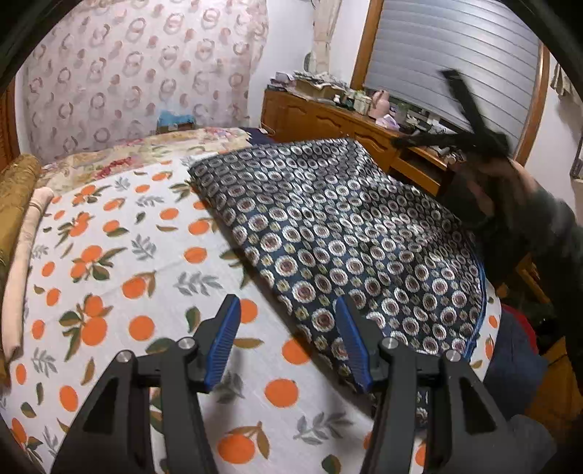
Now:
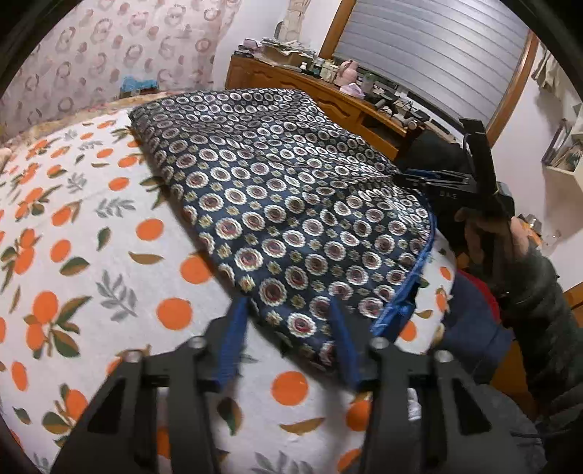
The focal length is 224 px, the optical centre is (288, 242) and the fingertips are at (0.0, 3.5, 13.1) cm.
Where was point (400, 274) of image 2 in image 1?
[461, 343]
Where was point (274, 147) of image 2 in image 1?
[343, 213]
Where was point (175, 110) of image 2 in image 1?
[241, 168]
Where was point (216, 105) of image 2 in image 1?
[280, 160]
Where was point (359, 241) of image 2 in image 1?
[428, 316]
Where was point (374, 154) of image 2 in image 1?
[429, 202]
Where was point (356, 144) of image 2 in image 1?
[412, 196]
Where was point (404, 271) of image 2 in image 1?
[464, 341]
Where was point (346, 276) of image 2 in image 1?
[423, 346]
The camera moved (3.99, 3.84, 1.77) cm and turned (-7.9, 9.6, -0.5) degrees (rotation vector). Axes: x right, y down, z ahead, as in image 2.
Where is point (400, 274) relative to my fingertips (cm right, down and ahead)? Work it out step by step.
Same point in image 1: (461, 343)
Lens distortion: too large to triangulate
Depth by eye: about 16.0 cm
Right of the camera: about 8.8 cm
Down from the camera: about 2.5 cm
Offset = (right, down, depth) - fingertips = (8.8, 2.5, 16.0) - (0.0, 3.5, 13.1) = (8.8, -1.0, 2.9) cm
Would closing now pinch that exact spot? no
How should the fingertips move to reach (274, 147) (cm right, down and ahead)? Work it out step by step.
Same point in image 1: (343, 213)
Lens distortion: too large to triangulate
Depth by eye: about 23.0 cm
Right of the camera: about -1.6 cm
Down from the camera: about -10.3 cm
Offset = (right, down, depth) - fingertips = (-1.6, -10.3, 23.0) - (0.0, 3.5, 13.1) = (-1.6, -13.8, 9.9) cm
Would closing now pinch that exact spot? no
